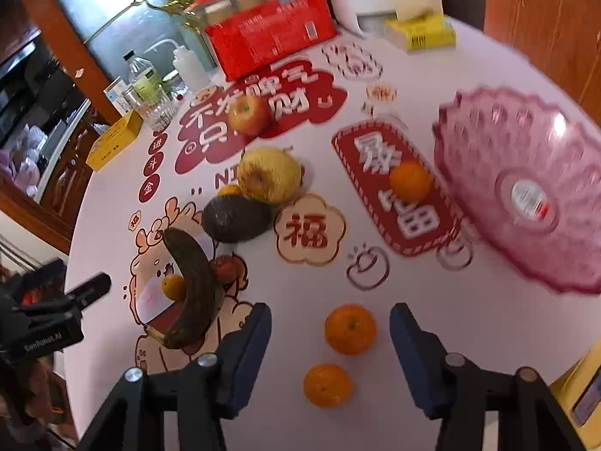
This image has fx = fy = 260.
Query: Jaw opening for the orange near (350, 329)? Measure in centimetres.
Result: Around 4.4 cm across.
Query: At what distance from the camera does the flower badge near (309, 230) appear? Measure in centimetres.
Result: The camera is 29.0 cm from the flower badge near (309, 230).
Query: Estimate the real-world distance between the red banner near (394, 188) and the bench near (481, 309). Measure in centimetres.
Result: 15.3 cm or so.
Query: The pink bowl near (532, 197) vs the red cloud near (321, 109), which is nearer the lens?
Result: Should be the pink bowl.
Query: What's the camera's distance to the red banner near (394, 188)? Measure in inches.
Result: Approximately 10.6 in.
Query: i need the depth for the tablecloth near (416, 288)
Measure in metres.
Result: The camera is 0.242 m from the tablecloth near (416, 288).
